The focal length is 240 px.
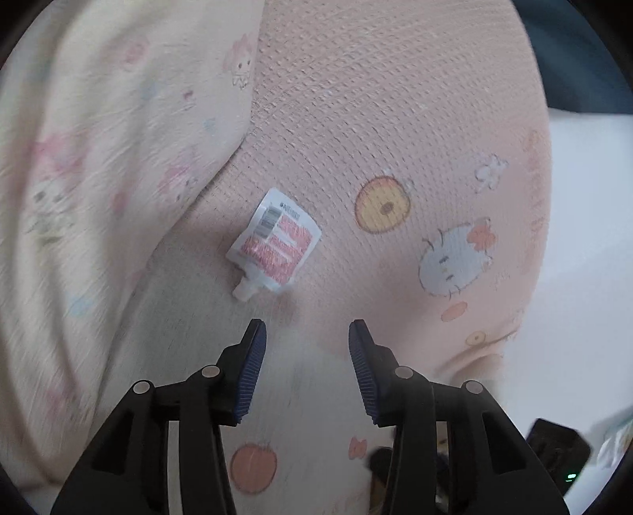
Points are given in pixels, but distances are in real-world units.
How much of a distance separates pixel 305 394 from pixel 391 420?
0.716 ft

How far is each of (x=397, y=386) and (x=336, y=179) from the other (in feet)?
0.592

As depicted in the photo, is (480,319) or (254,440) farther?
(480,319)

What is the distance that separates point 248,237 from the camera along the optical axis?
207mm

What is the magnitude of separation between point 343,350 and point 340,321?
0.154ft

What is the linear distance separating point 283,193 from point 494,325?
1.799 ft

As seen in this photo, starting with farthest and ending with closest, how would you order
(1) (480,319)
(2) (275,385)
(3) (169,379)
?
(1) (480,319) → (2) (275,385) → (3) (169,379)

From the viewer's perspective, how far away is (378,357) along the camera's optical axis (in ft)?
0.283

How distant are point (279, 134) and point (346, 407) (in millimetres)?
348

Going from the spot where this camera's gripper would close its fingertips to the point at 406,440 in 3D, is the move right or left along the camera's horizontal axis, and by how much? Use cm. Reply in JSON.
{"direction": "right", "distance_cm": 2.5}

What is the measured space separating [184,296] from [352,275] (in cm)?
20.9

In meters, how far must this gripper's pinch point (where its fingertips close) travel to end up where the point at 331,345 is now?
0.209

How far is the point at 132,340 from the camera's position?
13.0 cm

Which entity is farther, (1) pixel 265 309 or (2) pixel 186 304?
(1) pixel 265 309

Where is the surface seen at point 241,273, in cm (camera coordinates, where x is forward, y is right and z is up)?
(22.3, -6.9, -1.0)

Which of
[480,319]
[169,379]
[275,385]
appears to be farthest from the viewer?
[480,319]

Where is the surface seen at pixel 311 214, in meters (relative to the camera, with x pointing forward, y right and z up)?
(0.232, -0.002, 0.048)

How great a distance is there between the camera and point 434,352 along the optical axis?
0.495 meters

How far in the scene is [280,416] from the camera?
217 mm

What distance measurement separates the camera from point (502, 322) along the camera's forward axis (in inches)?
17.06

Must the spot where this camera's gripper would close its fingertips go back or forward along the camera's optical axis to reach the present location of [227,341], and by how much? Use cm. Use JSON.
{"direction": "forward", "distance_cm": 7.0}

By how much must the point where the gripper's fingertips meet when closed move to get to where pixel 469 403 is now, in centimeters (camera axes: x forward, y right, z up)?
(-7.3, 5.2, -1.1)

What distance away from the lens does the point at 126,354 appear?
123 millimetres

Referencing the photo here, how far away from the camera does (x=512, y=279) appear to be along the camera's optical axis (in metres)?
0.363

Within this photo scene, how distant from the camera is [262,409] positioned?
0.205 metres

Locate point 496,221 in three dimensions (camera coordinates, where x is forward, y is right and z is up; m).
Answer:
(0.297, 0.288, 0.066)
